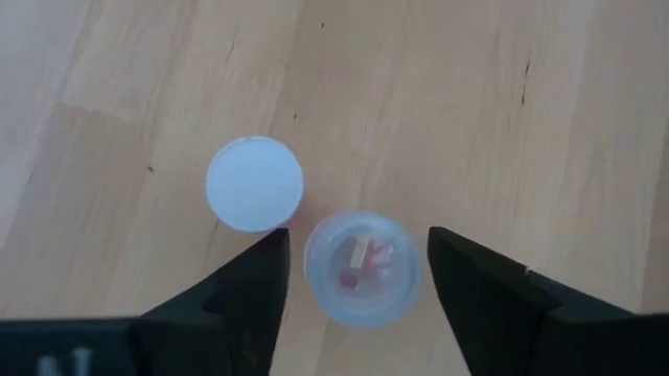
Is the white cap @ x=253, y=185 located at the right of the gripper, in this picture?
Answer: No
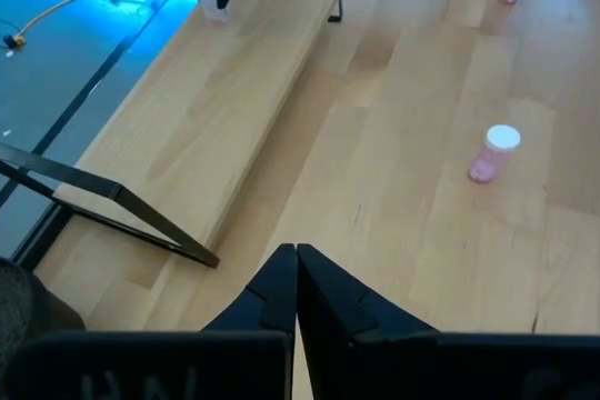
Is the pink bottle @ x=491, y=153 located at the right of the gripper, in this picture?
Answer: Yes
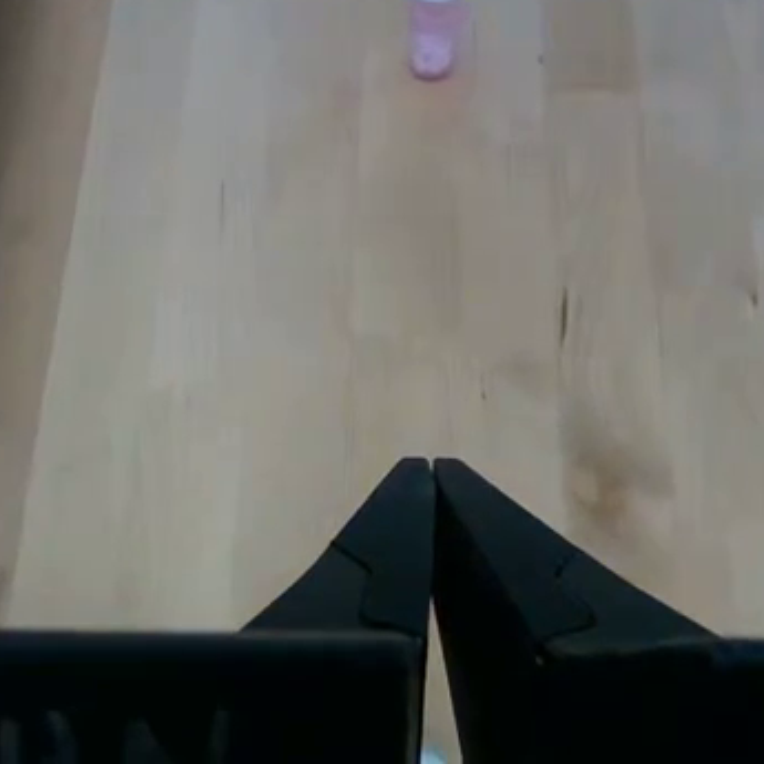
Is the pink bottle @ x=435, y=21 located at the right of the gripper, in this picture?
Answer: Yes
